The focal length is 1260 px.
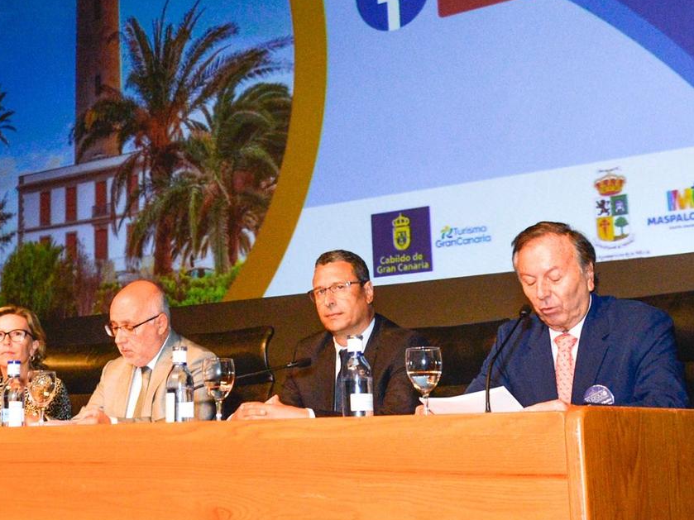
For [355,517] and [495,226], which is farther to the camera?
[495,226]

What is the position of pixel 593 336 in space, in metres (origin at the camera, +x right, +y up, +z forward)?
(0.46, -0.14, 2.49)

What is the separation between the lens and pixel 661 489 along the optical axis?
1662mm

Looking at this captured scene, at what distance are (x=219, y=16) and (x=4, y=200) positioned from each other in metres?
1.26

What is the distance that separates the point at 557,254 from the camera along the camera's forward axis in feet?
8.17

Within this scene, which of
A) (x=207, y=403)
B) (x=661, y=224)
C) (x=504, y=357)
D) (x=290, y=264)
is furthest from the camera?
(x=290, y=264)

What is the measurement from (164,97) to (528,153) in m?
1.46

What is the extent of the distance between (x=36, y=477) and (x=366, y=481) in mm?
620

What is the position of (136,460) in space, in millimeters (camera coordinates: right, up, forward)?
(-317, -303, 1907)

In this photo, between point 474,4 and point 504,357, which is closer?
point 504,357

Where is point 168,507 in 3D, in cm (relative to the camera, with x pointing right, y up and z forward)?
(-26, -36, 186)

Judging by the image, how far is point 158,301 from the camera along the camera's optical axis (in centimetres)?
313

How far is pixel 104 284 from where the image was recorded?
4.73 m

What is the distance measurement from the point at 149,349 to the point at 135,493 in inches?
48.8

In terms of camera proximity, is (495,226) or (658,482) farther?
(495,226)

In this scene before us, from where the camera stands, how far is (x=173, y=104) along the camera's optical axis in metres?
4.60

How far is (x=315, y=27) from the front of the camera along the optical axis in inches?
169

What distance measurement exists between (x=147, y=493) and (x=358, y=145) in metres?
2.44

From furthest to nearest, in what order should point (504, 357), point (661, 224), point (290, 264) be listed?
point (290, 264), point (661, 224), point (504, 357)

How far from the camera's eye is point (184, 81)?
459 centimetres

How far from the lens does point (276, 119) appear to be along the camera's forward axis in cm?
437

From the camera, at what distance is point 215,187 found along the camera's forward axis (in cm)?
449

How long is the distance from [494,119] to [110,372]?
4.62ft
